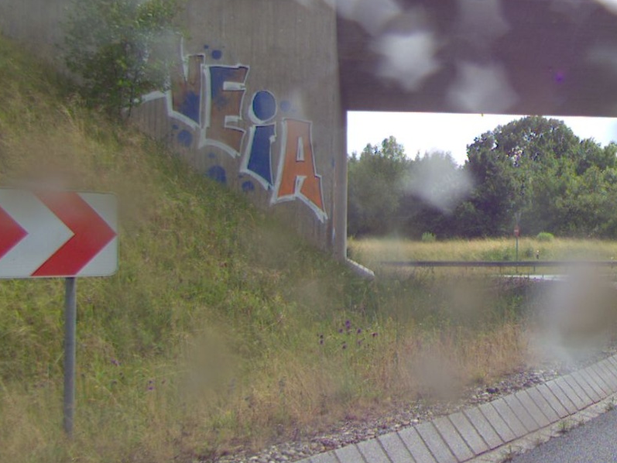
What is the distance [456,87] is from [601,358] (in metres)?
14.3

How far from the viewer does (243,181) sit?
14887 millimetres

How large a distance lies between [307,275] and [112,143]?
3387 mm

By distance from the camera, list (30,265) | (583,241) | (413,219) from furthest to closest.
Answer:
(413,219) > (583,241) > (30,265)

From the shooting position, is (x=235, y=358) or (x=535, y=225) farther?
(x=535, y=225)

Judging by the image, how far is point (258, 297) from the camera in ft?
31.0

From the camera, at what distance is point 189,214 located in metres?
10.8

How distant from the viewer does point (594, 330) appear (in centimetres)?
892

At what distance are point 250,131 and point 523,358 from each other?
9097 mm

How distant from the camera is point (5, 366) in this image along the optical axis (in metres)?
7.00

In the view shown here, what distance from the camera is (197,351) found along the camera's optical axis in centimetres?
772

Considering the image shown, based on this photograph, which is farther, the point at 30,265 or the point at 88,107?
the point at 88,107

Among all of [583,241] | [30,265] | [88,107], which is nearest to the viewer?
[30,265]

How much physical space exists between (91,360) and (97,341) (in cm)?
23

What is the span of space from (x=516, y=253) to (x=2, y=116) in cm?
4458

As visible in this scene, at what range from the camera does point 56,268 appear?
16.6 feet

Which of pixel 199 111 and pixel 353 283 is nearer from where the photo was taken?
pixel 353 283

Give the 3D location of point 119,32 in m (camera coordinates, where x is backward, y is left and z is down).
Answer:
(-12.15, 2.71, -2.85)

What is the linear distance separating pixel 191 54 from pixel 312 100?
274 cm

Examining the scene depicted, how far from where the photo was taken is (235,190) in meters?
12.7

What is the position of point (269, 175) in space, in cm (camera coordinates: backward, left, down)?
(-1493, 68, -103)

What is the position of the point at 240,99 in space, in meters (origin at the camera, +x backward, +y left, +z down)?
(-14.93, 1.21, -2.38)

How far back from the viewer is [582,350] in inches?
289
